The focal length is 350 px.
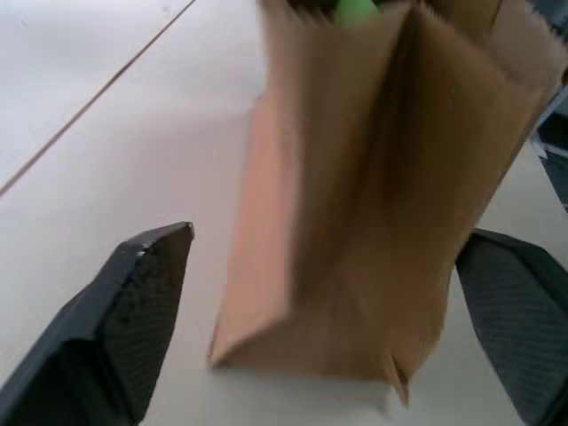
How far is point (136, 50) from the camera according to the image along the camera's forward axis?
0.29 m

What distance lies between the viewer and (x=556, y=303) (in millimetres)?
61

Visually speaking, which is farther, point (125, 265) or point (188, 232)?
point (188, 232)

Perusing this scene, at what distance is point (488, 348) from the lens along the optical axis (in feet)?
0.26

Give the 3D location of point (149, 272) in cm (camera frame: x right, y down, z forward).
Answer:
(-2.7, 1.2, 7.1)

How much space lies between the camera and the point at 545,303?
0.208ft

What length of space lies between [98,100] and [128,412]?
0.24 metres

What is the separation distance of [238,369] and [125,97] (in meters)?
0.21

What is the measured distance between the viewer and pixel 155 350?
73mm

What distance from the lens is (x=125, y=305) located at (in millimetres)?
62

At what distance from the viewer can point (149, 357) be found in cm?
7.0

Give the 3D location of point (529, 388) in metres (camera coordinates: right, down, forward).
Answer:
(0.048, 0.034, 0.066)

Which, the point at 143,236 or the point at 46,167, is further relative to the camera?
the point at 46,167

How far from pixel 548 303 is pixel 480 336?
0.02 m

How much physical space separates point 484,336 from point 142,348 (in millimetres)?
76

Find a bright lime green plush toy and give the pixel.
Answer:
[356, 10]

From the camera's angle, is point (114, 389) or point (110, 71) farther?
point (110, 71)

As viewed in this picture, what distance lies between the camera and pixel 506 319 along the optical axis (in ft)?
0.24
